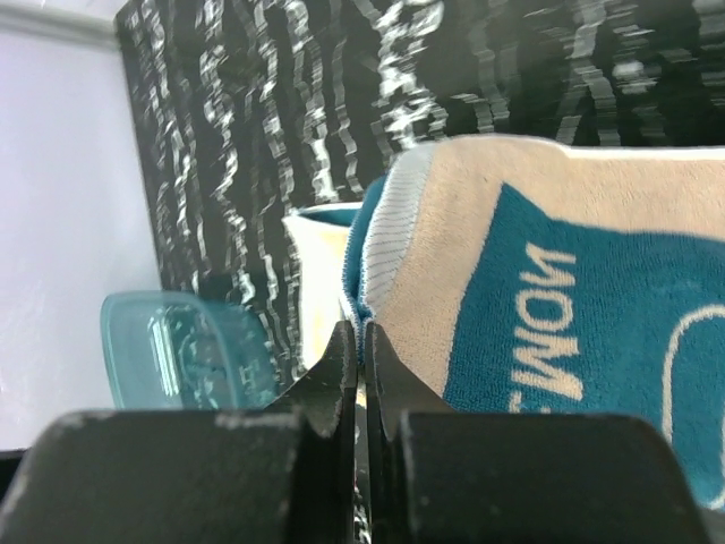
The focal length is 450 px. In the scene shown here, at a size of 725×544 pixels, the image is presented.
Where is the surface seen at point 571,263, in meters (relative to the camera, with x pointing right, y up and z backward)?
(0.094, 0.006, -0.202)

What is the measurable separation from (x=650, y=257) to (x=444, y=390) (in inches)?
4.47

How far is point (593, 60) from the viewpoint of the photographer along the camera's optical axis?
0.268m

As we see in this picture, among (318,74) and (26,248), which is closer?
(318,74)

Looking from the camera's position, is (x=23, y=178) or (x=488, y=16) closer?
(x=488, y=16)

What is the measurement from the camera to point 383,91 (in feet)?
1.213

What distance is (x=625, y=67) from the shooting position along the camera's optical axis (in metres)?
0.258

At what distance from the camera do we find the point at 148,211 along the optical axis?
27.02 inches

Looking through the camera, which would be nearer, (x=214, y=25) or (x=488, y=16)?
(x=488, y=16)

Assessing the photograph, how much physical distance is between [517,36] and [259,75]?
0.919 feet

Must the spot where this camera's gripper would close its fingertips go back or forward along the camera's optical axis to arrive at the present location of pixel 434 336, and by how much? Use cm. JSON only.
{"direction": "forward", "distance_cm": 2.7}

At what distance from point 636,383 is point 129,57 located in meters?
0.750

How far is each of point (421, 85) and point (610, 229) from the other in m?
0.203

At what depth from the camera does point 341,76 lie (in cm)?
39.6

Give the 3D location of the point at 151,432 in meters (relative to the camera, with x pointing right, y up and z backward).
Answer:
(-0.016, -0.012, -0.034)

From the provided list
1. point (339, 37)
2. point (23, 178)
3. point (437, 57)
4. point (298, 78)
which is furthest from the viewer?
point (23, 178)

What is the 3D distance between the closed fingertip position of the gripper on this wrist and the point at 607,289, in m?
0.120

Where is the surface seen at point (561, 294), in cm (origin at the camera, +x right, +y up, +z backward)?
(8.7, -0.8, -19.8)

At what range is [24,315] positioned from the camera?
0.613m

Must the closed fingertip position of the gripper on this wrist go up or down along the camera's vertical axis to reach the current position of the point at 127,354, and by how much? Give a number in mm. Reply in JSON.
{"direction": "down", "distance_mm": 103}

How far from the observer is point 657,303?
7.59 inches

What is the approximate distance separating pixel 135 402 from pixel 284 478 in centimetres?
78.3

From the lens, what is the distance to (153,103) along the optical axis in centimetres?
62.2

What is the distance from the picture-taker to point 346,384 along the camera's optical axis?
3.69 inches

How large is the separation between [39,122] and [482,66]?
0.632 metres

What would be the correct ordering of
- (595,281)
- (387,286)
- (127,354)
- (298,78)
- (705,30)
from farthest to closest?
(127,354) → (298,78) → (705,30) → (595,281) → (387,286)

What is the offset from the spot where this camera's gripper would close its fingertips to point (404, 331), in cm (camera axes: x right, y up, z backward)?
(1.6, -0.1, -2.0)
